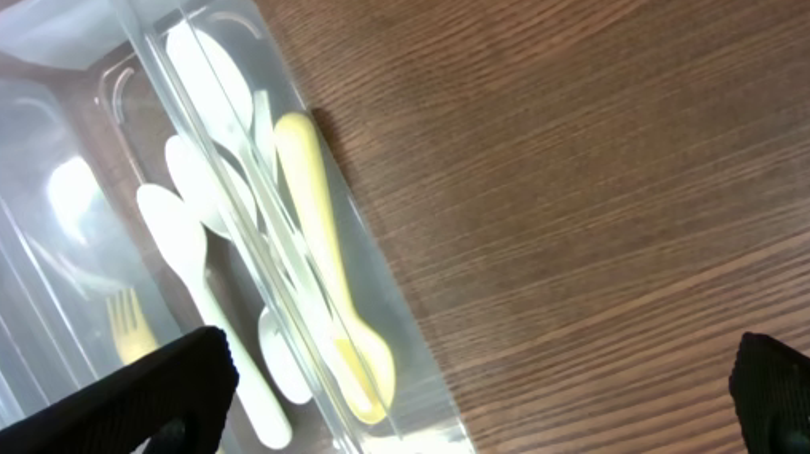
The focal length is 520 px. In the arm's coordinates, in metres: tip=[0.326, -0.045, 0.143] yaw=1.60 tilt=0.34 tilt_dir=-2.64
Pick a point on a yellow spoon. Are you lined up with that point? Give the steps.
Yellow spoon: at (297, 140)
Where the gripper would land: (534, 197)
Gap right in the image ≈ -0.112 m
Gap up in the image ≈ 0.026 m
Image right, in the arm's axes = (cos(yaw), sin(yaw)) = (cos(1.60), sin(1.60)) = (-0.029, 1.000)
Image up, in the arm's axes = (-sin(yaw), cos(yaw)) = (-1.000, -0.029)
Move = gap right * image right + gap up * image up = -0.112 * (-0.029, 1.000) + 0.026 * (-1.000, -0.029) = (-0.023, -0.113) m
Goal = tip + move = (0.326, -0.045) + (-0.023, -0.113) = (0.303, -0.158) m
Distance to move = sqrt((-0.023)^2 + (-0.113)^2) = 0.115 m
Lined up (within 0.02 m)? 0.115 >= 0.02, so no
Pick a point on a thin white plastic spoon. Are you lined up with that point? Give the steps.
Thin white plastic spoon: at (176, 230)
Where the gripper would land: (534, 197)
Gap right in the image ≈ -0.184 m
Gap up in the image ≈ -0.022 m
Image right, in the arm's axes = (cos(yaw), sin(yaw)) = (cos(1.60), sin(1.60)) = (-0.029, 1.000)
Image up, in the arm's axes = (-sin(yaw), cos(yaw)) = (-1.000, -0.029)
Move = gap right * image right + gap up * image up = -0.184 * (-0.029, 1.000) + (-0.022) * (-1.000, -0.029) = (0.027, -0.183) m
Goal = tip + move = (0.326, -0.045) + (0.027, -0.183) = (0.353, -0.228) m
Distance to move = sqrt(0.027^2 + (-0.183)^2) = 0.185 m
Lined up (within 0.02 m)? 0.185 >= 0.02, so no
